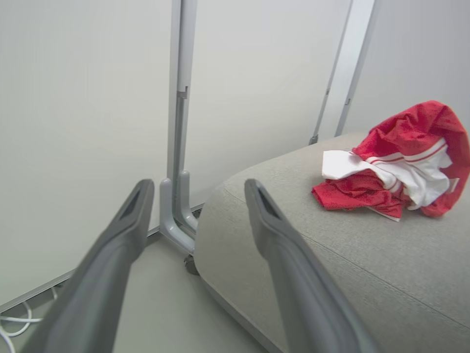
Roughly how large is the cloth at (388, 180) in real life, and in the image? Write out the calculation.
Actual size ~ 21.8 cm
Edges: (334, 209), (467, 139)
Size in pixels = sqrt((467 - 334)**2 + (209 - 139)**2) = 150 px
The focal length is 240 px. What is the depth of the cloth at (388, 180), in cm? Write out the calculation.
Distance = focal length * actual size / size in pixels = 240 * 21.8 / 150 = 34.9 cm
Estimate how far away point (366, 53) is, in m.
1.269
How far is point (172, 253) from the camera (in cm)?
76.7
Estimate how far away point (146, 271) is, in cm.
69.1
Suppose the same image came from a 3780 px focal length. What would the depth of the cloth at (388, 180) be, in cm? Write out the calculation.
Distance = focal length * actual size / size in pixels = 3780 * 21.8 / 150 = 549.4 cm
